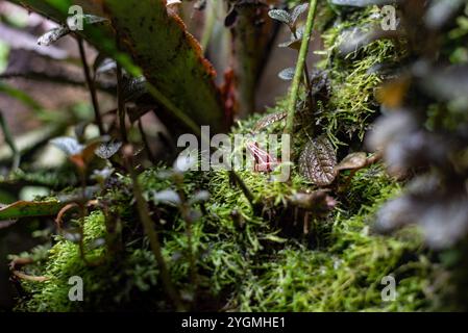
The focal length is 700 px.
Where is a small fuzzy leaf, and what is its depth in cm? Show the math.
Position in the image: (319, 161)
Edges: (318, 137), (319, 185)
Apparent span = sqrt((319 - 318)^2 + (185 - 137)^2) = 48 px
Actual span: about 2.2 cm
Depth = focal length * actual span / apparent span = 700 * 2.2 / 48 = 32.1 cm
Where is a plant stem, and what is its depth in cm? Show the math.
Position in the image: (151, 232)
Edges: (124, 149), (176, 309)
Apparent span = sqrt((176 - 124)^2 + (309 - 149)^2) = 168 px
Actual span: about 6.6 cm
Depth = focal length * actual span / apparent span = 700 * 6.6 / 168 = 27.5 cm
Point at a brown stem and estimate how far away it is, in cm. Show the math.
Position in the image: (91, 86)
Edges: (78, 36), (102, 134)
Apparent span = sqrt((102 - 78)^2 + (134 - 36)^2) = 101 px
Actual span: about 5.8 cm
Depth = focal length * actual span / apparent span = 700 * 5.8 / 101 = 40.2 cm
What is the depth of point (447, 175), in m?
0.249
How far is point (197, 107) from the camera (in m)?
0.393
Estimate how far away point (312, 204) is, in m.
0.283
